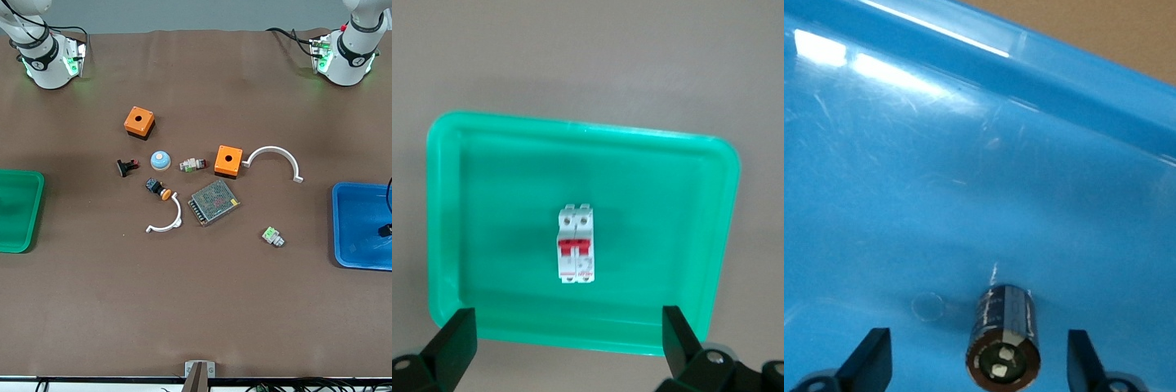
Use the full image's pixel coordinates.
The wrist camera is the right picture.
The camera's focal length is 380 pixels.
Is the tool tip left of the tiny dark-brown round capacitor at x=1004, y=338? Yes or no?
Yes
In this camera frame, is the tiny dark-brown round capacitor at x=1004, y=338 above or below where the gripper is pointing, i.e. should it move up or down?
up
